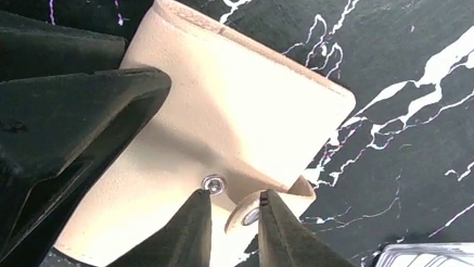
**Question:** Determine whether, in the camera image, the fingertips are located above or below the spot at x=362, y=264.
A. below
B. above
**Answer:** B.

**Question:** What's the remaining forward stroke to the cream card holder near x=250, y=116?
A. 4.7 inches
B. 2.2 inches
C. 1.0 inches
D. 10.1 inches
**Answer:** C.

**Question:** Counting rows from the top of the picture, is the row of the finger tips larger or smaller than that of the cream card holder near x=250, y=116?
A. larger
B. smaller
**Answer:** A.

